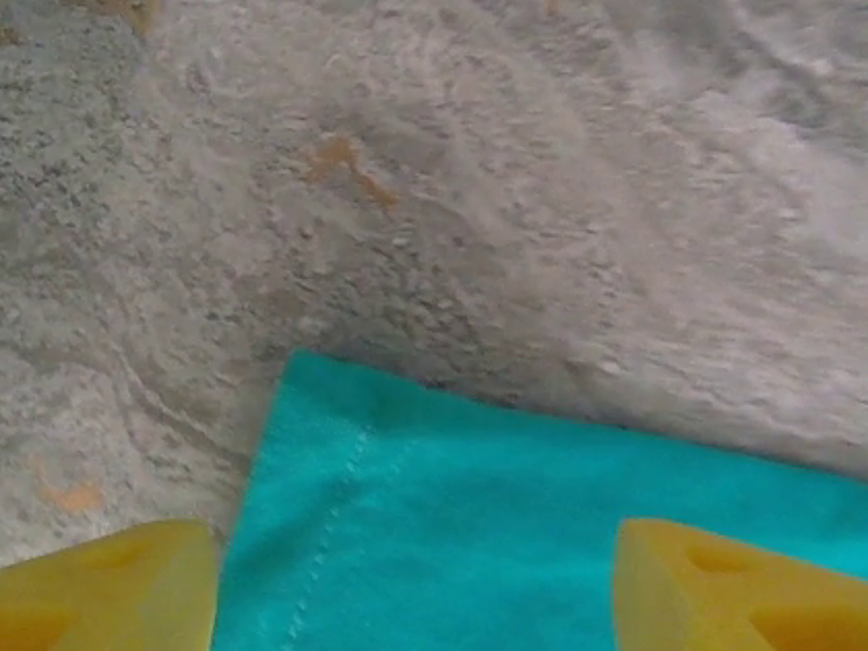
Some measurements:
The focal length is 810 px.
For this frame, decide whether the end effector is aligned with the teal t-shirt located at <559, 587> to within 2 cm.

No

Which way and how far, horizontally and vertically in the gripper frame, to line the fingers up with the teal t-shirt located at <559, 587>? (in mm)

Right by 23 mm / down by 27 mm

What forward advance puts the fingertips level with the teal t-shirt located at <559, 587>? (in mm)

22 mm

